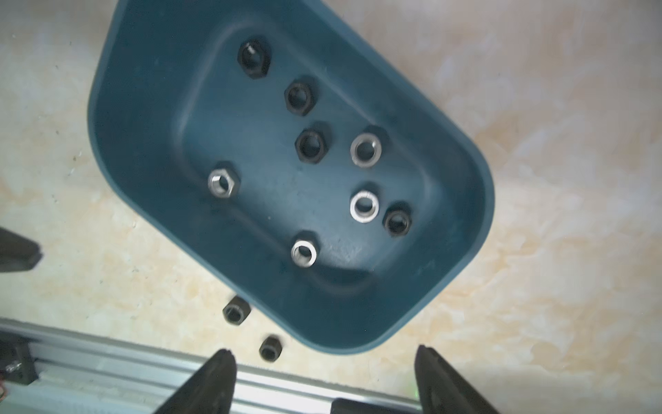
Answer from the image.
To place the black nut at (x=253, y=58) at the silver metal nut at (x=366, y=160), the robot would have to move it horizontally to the right in the image.
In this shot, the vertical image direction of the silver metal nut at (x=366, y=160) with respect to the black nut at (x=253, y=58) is down.
